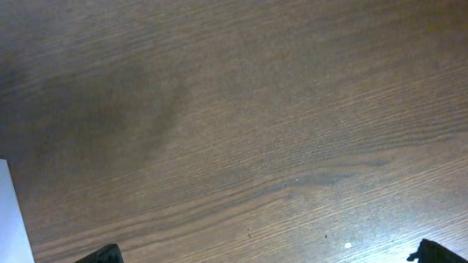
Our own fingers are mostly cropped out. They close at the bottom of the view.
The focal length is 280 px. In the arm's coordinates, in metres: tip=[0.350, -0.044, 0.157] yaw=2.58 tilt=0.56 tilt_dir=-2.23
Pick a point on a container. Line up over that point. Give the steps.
Container: at (0, 228)
Spot straight below the gripper: (249, 217)
Offset right in the picture ≈ -0.195 m
Offset up in the picture ≈ -0.008 m
Picture right, in the arm's axes = (cos(yaw), sin(yaw)) = (cos(2.58), sin(2.58)) = (-0.846, 0.533)
Picture up, in the arm's axes = (-sin(yaw), cos(yaw)) = (-0.533, -0.846)
Move = offset right × picture right + offset up × picture up = -0.195 × (-0.846, 0.533) + (-0.008) × (-0.533, -0.846) = (0.169, -0.097) m
New position = tip + move = (0.350, -0.044) + (0.169, -0.097) = (0.519, -0.141) m
Length of the move = √(0.169² + (-0.097)²) = 0.195 m
Lined up to begin with (within 0.02 m)? 0.195 ≥ 0.02, so no
